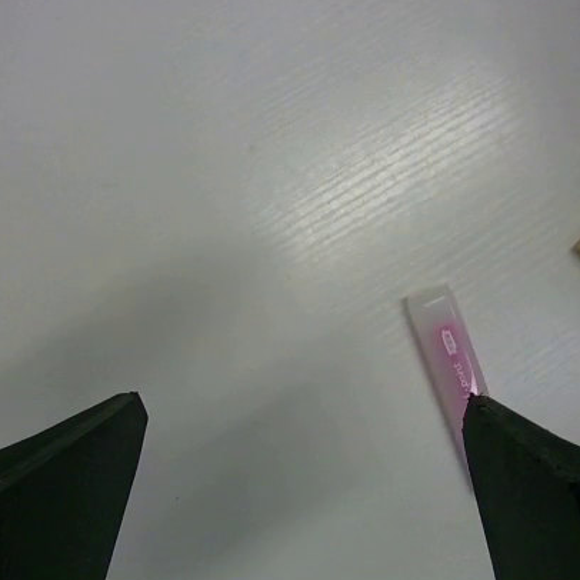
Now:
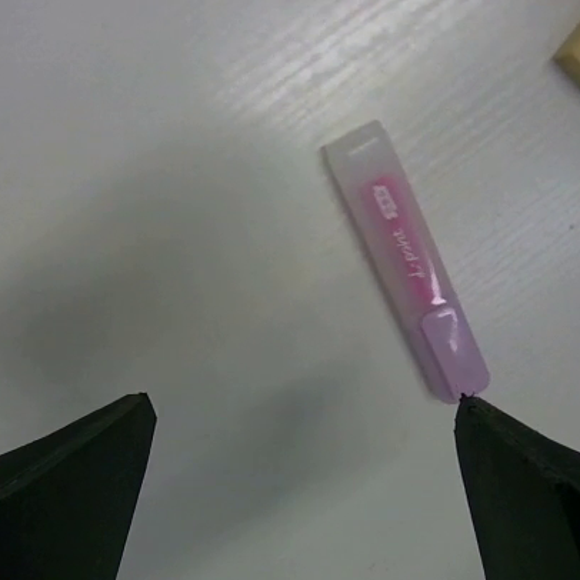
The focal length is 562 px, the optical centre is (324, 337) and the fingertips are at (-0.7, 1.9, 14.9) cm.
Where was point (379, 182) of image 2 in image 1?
[445, 327]
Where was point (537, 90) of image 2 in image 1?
[560, 269]
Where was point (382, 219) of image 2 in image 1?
[445, 354]
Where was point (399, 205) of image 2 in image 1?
[458, 345]
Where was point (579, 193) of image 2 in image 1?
out of view
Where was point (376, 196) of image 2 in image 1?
[443, 338]
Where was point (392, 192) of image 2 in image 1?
[454, 335]
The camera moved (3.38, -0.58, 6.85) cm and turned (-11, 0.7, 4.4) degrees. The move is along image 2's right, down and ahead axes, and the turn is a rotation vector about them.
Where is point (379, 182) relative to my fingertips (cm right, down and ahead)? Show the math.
In image 1: (445, 327)
Lens distortion: small
Corrected for the turn = (445, 327) rotated by (11, -0.7, -4.4) degrees = (435, 208)
Disparity in x = 435 − 379 = 56 px
Pixels from centre = 435 − 324 = 111 px
Depth = (focal length × move right − pixels from centre × move ahead) / disparity = (562 × 3.38 − 111 × 6.85) / 56 = (1899.56 − 760.35) / 56 = 1139.21 / 56 = 20.3 cm
Right of the camera = (x − centre x) × depth / focal length = (379 − 324) × 20.3 / 562 = 2.0 cm
Down from the camera = (y − centre y) × depth / focal length = (182 − 337) × 20.3 / 562 = -5.6 cm
From the fingertips = (right, down, depth) − fingertips = (2.0, -5.6, 20.3) − (-0.7, 1.9, 14.9) = (2.7, -7.5, 5.4) cm
Between the fingers? no
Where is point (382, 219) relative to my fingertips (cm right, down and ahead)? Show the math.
In image 1: (445, 354)
Lens distortion: small
Corrected for the turn = (445, 354) rotated by (11, -0.7, -4.4) degrees = (436, 236)
Disparity in x = 436 − 382 = 54 px
Pixels from centre = 436 − 324 = 112 px
Depth = (focal length × move right − pixels from centre × move ahead) / disparity = (562 × 3.38 − 112 × 6.85) / 54 = (1899.56 − 767.2) / 54 = 1132.36 / 54 = 21.0 cm
Right of the camera = (x − centre x) × depth / focal length = (382 − 324) × 21.0 / 562 = 2.2 cm
Down from the camera = (y − centre y) × depth / focal length = (219 − 337) × 21.0 / 562 = -4.4 cm
From the fingertips = (right, down, depth) − fingertips = (2.2, -4.4, 21.0) − (-0.7, 1.9, 14.9) = (2.9, -6.3, 6.1) cm
Between the fingers? no
